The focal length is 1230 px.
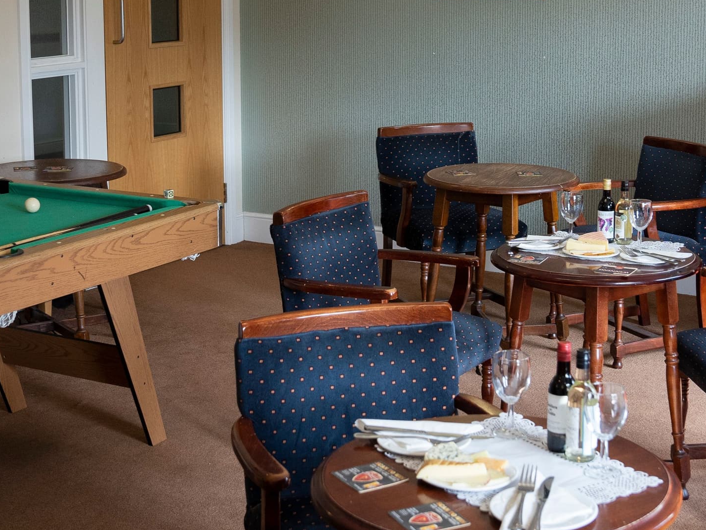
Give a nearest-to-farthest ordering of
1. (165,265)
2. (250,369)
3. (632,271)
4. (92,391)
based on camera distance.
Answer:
(250,369)
(632,271)
(92,391)
(165,265)

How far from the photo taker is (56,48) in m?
6.00

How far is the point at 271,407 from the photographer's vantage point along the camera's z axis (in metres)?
2.71

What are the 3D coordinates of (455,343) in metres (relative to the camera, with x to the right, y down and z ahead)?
(0.27, 0.21, 3.29)

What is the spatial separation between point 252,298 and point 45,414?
1580 mm

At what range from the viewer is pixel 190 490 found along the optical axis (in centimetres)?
399

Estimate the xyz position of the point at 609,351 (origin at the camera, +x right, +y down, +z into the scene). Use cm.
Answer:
(106, 35, 511)

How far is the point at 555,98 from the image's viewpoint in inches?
246

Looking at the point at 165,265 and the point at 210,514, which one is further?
the point at 165,265

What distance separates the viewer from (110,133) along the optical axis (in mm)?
6317

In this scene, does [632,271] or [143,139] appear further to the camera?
[143,139]

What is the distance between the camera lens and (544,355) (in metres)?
5.19

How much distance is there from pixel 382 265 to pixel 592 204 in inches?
41.7

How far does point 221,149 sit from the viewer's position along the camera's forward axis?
711cm

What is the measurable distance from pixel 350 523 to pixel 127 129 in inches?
179

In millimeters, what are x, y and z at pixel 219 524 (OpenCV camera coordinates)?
(-389, 756, 3756)

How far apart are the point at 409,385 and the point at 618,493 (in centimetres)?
69

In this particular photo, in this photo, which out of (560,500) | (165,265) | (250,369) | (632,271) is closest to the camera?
(560,500)

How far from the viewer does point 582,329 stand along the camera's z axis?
5.23 m

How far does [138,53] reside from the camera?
6.41 metres

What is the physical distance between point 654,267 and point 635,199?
3.29 feet

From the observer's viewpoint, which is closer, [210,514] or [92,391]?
[210,514]

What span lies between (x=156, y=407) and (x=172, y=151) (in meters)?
2.63
